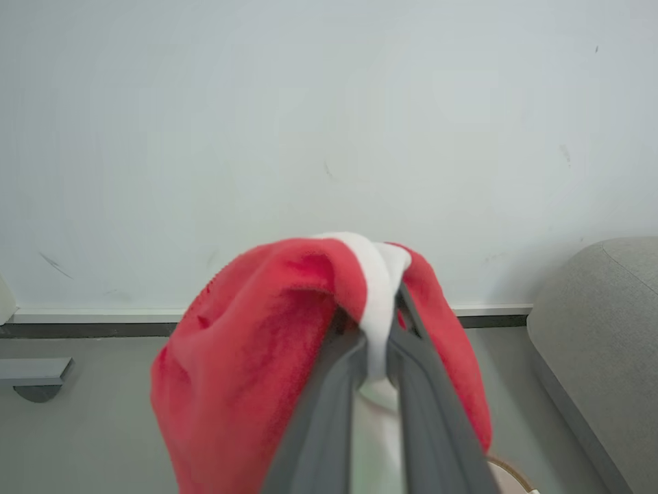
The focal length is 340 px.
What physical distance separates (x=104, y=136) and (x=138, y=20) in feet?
0.56

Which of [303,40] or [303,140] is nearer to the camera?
[303,40]

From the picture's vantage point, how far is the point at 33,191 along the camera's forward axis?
1.855 feet

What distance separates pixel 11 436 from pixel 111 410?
0.14m

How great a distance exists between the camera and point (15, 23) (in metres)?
0.45

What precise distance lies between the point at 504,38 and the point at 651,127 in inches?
13.89

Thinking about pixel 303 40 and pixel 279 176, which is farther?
pixel 279 176

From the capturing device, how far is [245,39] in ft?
1.54

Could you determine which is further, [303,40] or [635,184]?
[635,184]

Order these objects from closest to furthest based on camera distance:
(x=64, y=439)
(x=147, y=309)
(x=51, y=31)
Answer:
(x=51, y=31), (x=64, y=439), (x=147, y=309)

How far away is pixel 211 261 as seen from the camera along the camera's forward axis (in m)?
0.65

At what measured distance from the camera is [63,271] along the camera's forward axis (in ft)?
2.12

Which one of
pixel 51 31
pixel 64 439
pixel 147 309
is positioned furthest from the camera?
pixel 147 309

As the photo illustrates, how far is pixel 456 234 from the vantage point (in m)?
0.65

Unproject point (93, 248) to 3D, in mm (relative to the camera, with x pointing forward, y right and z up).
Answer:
(623, -409, -3)

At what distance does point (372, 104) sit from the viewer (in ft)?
1.70

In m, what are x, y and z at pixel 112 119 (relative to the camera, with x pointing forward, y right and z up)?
(0.516, -0.309, 0.183)

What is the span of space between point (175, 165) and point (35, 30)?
0.22 m

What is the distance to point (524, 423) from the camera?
0.58m

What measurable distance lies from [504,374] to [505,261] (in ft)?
0.81

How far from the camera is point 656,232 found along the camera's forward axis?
674 millimetres

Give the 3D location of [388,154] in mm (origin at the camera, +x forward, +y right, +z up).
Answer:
(559, 100, 155)

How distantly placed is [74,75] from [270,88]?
0.852 feet
